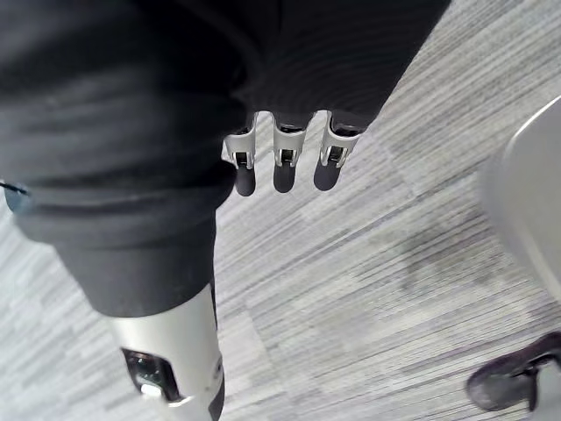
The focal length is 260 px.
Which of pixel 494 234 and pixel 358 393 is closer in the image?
pixel 494 234

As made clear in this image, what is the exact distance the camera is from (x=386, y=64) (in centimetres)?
7.3

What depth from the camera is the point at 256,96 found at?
0.247 ft

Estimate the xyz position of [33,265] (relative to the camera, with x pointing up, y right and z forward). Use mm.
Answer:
(-191, -1066, 1175)

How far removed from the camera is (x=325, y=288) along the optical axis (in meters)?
0.566

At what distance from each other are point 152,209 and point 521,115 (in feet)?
1.952

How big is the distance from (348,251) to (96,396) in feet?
3.313

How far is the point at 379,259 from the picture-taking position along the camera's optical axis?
20.41 inches

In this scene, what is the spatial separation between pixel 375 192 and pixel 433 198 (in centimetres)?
9.9

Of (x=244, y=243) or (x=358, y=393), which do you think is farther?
(x=244, y=243)

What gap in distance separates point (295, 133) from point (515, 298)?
500mm

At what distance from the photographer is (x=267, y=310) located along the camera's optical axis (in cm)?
62.8

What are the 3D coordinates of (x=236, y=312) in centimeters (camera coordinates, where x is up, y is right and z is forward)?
(-22.8, -9.3, 66.9)

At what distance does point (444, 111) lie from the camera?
476 mm

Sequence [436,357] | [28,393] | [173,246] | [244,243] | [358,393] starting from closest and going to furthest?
[173,246]
[436,357]
[358,393]
[244,243]
[28,393]

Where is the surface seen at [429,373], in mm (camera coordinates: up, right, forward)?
(-272, 281, 479)

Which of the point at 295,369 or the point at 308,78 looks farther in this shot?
the point at 295,369

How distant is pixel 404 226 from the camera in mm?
501

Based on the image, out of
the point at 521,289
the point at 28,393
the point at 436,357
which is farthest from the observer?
the point at 28,393

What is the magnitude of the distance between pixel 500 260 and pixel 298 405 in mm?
491

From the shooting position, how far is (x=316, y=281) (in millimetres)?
574

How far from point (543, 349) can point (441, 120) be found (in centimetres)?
40.9

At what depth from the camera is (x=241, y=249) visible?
66.7cm
